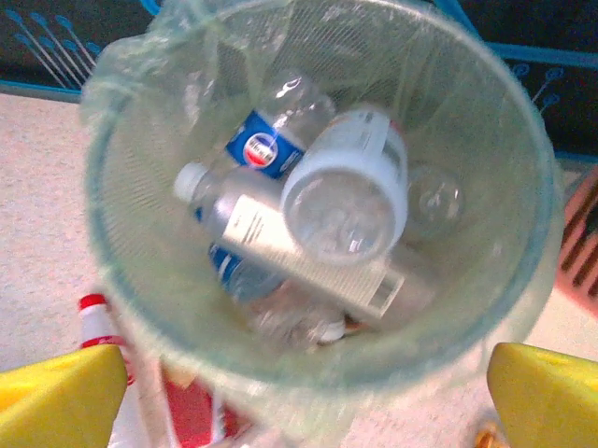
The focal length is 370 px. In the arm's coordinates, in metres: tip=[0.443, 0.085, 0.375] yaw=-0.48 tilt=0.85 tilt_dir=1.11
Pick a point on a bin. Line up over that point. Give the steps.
Bin: at (93, 168)
Where the gripper would land: (310, 370)
Gap right in the image: about -0.123 m
Gap up in the image: about 0.109 m
Image right, in the arm's axes = (cos(yaw), sin(yaw)) = (cos(-0.48), sin(-0.48)) = (0.887, -0.462)
Image up, in the arm's axes = (-sin(yaw), cos(yaw)) = (0.462, 0.887)
Move = gap right * image right + gap up * image up = -0.123 * (0.887, -0.462) + 0.109 * (0.462, 0.887) = (-0.059, 0.154) m
Goal = tip + move = (0.443, 0.085) + (-0.059, 0.154) = (0.384, 0.239) m
Length of the move = sqrt((-0.059)^2 + 0.154^2) = 0.165 m
Lined up before moving (within 0.02 m)? 0.165 >= 0.02, so no
